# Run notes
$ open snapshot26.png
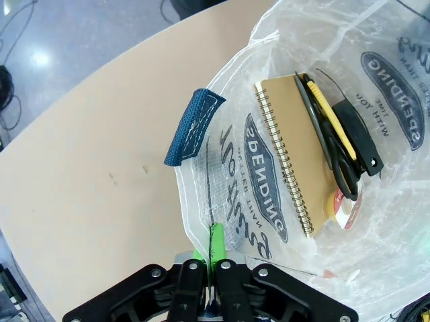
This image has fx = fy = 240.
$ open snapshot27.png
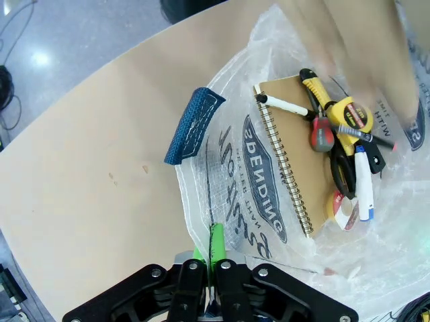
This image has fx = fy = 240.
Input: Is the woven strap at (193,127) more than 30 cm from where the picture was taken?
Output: No.
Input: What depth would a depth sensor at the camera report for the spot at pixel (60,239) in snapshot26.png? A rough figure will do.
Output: Around 36 cm.
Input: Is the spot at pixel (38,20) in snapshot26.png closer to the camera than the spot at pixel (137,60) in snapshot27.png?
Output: No.
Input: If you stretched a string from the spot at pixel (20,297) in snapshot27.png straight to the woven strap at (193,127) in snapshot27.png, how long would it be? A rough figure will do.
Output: Around 198 cm.
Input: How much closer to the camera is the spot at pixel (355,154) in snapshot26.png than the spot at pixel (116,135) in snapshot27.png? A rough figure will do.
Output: 12 cm.
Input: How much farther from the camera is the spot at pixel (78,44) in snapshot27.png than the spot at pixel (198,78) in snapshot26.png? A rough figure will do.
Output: 88 cm.
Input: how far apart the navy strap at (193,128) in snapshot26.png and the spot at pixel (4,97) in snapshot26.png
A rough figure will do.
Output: Around 188 cm.
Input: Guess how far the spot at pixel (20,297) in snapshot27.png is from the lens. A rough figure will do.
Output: Around 119 cm.
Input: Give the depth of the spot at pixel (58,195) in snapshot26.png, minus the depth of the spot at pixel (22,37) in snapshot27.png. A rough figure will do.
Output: -91 cm.
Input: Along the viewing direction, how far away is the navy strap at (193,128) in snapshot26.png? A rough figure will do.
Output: Around 13 cm.
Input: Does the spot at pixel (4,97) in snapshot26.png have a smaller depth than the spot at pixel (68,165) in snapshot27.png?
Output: No.
